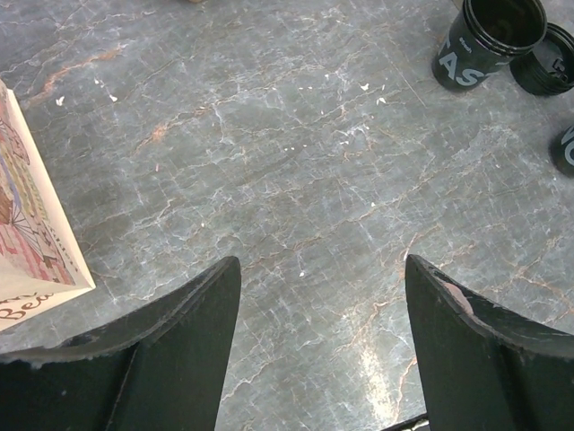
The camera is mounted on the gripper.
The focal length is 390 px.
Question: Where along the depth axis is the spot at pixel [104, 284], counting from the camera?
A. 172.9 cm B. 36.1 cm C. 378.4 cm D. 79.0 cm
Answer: B. 36.1 cm

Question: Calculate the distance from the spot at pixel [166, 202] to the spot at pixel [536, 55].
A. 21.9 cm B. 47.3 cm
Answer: B. 47.3 cm

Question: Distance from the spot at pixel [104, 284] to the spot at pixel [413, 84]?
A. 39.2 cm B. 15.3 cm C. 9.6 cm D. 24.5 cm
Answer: A. 39.2 cm

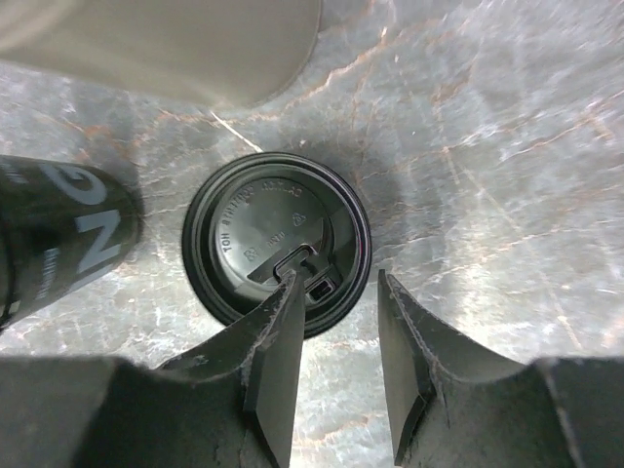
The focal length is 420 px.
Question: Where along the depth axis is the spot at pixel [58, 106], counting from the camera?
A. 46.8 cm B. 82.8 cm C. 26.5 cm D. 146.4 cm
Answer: C. 26.5 cm

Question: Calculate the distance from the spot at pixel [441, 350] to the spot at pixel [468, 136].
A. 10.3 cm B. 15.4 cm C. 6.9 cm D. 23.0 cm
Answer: B. 15.4 cm

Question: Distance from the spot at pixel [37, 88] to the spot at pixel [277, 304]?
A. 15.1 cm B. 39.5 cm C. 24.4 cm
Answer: C. 24.4 cm

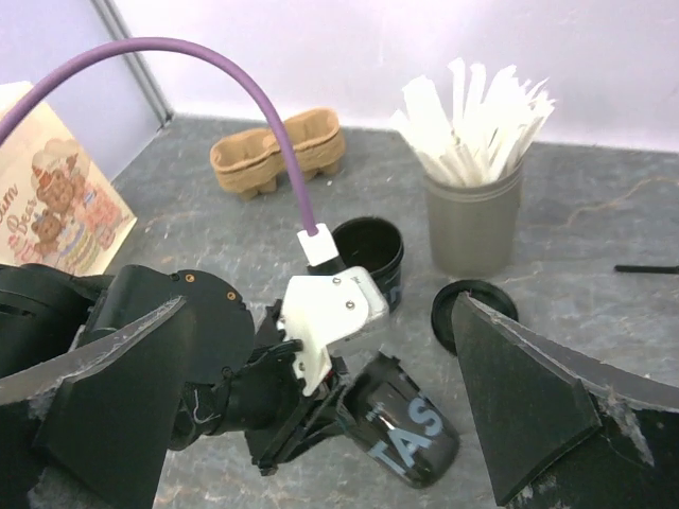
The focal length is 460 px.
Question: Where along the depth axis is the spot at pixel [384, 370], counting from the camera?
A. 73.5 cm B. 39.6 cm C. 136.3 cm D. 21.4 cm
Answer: B. 39.6 cm

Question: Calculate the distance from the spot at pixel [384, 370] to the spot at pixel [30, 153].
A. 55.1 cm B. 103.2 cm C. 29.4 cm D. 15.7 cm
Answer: A. 55.1 cm

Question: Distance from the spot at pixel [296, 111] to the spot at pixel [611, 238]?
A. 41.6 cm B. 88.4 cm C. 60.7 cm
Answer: C. 60.7 cm

